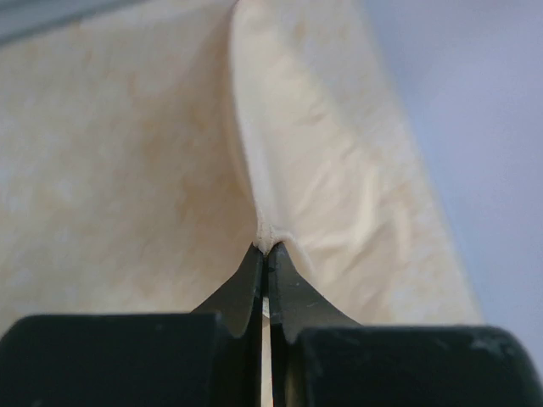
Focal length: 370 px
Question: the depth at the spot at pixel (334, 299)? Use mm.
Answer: 554 mm, roughly.

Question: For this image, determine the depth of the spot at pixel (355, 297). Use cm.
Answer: It's about 56.8 cm away.

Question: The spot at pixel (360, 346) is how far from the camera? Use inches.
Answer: 1.3 in or so.

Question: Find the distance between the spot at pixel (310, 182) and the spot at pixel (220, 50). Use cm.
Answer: Just about 21.7 cm.

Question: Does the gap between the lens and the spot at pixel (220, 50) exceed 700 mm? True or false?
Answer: false

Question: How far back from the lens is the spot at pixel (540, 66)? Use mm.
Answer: Somewhere near 517 mm.

